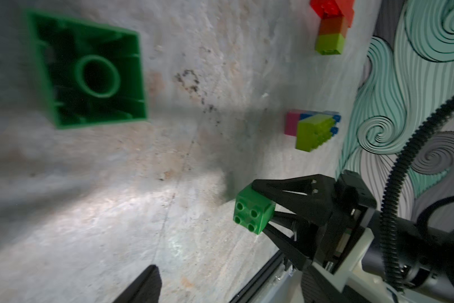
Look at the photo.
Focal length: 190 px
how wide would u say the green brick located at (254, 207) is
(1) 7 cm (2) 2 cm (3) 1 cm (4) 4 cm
4
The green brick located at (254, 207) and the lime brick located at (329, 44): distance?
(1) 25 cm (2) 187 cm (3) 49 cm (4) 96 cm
1
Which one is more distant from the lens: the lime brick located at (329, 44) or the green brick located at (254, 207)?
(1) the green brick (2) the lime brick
2
